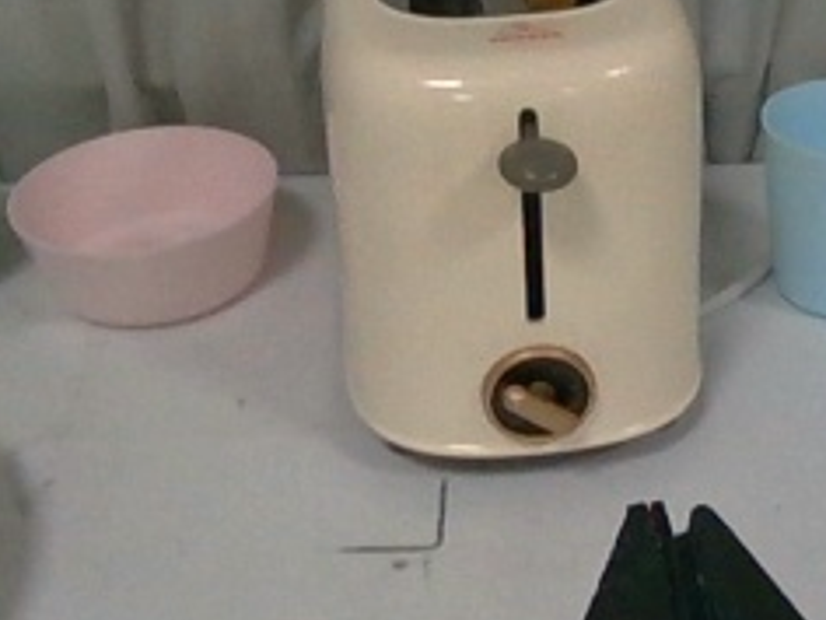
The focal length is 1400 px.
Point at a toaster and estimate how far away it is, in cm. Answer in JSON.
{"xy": [512, 141], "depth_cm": 43.9}
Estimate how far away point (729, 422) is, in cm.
53.5
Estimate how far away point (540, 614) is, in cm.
44.8
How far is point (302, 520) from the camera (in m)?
0.489
